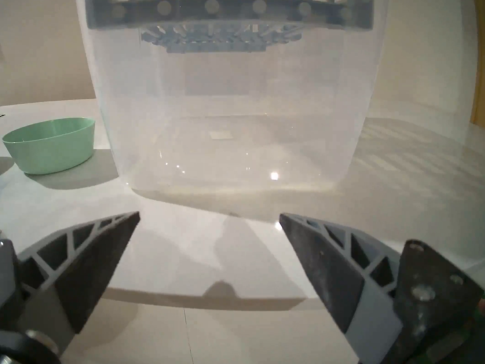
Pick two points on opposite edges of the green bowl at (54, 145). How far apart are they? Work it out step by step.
Real span ≈ 9.9 cm
Opposite edges: (10, 154), (93, 138)
Apparent span = √((93 - 10)² + (154 - 138)²) = 85 px
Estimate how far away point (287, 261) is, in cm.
13.4
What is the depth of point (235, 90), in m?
0.170
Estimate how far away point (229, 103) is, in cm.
17.4
